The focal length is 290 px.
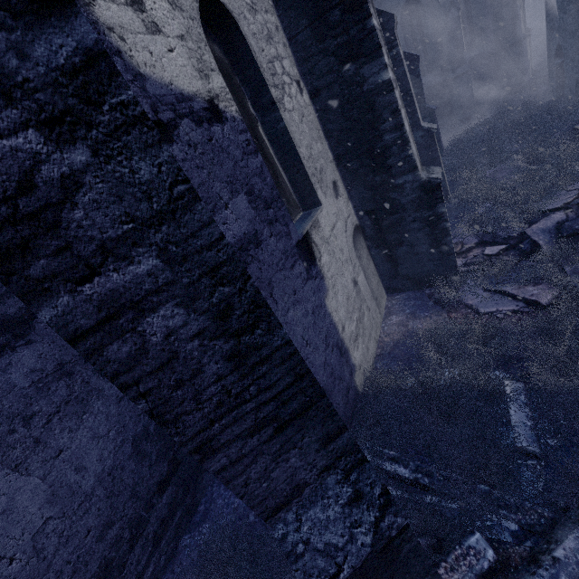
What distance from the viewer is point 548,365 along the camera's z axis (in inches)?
140

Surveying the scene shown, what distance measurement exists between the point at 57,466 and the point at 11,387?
39.6 inches

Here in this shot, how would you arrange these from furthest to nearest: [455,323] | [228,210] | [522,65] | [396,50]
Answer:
[522,65], [396,50], [455,323], [228,210]

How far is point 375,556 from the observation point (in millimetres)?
1619

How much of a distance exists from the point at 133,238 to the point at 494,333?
496 cm

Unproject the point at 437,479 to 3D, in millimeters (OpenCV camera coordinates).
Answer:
(1644, 2106, 3217)

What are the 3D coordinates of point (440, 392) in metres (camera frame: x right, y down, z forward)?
(2.09, 1.42, 4.01)

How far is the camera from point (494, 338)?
4289 millimetres

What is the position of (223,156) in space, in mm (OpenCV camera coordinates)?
(-623, -1268, 2752)

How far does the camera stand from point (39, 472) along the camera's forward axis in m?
3.07

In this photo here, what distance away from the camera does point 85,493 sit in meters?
3.35

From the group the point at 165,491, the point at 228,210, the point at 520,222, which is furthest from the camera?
the point at 520,222

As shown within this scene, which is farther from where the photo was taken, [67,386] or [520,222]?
[520,222]

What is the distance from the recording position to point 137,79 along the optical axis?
2.11 m

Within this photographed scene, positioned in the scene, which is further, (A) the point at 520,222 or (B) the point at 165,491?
(A) the point at 520,222

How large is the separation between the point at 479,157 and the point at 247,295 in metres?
11.4

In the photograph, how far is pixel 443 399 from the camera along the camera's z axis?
3775mm

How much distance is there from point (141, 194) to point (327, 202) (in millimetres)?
3985

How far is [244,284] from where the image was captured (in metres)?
1.11

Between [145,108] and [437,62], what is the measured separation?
63.8ft

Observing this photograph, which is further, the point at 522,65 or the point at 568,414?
the point at 522,65

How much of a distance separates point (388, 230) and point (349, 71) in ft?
8.85

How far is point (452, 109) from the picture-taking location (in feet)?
53.5
